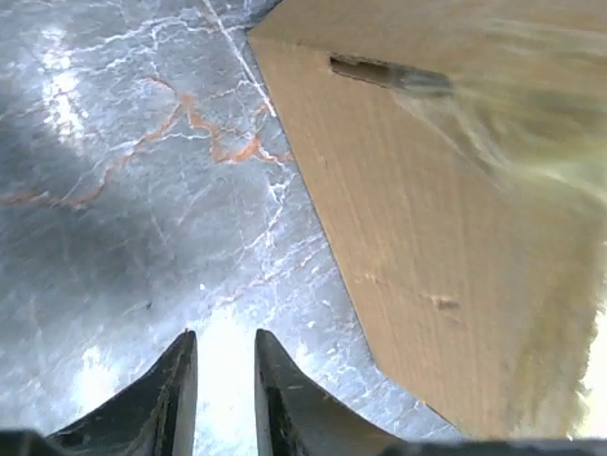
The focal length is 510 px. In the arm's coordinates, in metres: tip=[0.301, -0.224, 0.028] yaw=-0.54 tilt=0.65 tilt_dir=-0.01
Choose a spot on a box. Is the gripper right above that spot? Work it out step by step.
Box: pixel (465, 273)
Going straight down, the gripper lands at: (185, 309)
Error right in the image ≈ 0.045 m
Error up in the image ≈ 0.029 m
Image right, in the arm's axes = (cos(yaw), sin(yaw)) = (cos(-0.54), sin(-0.54)) = (0.858, -0.514)
Image up, in the arm's axes = (-sin(yaw), cos(yaw)) = (0.514, 0.858)
Move = error right · image right + error up · image up = 0.045 · (0.858, -0.514) + 0.029 · (0.514, 0.858) = (0.054, 0.002) m
New position = tip + move = (0.301, -0.224) + (0.054, 0.002) = (0.355, -0.222) m
Distance to move = √(0.054² + 0.002²) = 0.054 m
Lined up (within 0.02 m)? 0.054 ≥ 0.02, so no
